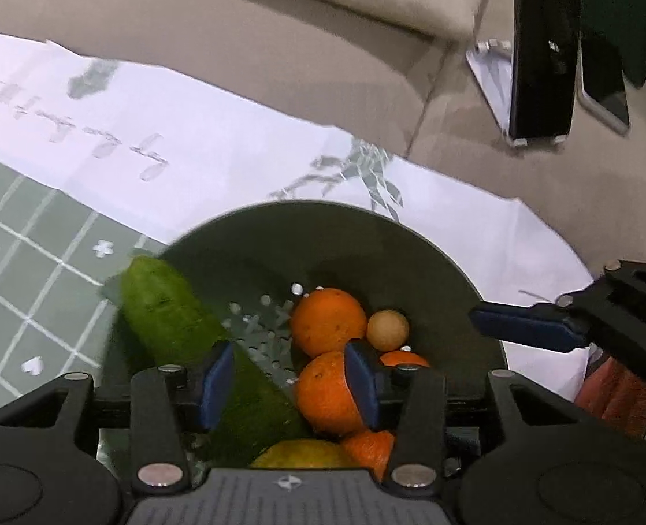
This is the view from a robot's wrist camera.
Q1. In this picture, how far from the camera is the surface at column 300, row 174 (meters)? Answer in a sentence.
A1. Seen from the camera, the surface at column 300, row 174 lies at a depth of 0.328 m.

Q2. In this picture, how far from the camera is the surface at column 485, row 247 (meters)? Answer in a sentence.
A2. Seen from the camera, the surface at column 485, row 247 lies at a depth of 0.319 m.

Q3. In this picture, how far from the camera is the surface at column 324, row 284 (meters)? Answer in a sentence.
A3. Seen from the camera, the surface at column 324, row 284 lies at a depth of 0.270 m.

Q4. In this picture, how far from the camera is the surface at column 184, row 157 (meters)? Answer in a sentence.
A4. Seen from the camera, the surface at column 184, row 157 lies at a depth of 0.324 m.

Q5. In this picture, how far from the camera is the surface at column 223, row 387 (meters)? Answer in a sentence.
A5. Seen from the camera, the surface at column 223, row 387 lies at a depth of 0.119 m.

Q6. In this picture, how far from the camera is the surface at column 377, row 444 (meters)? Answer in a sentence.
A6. Seen from the camera, the surface at column 377, row 444 lies at a depth of 0.215 m.

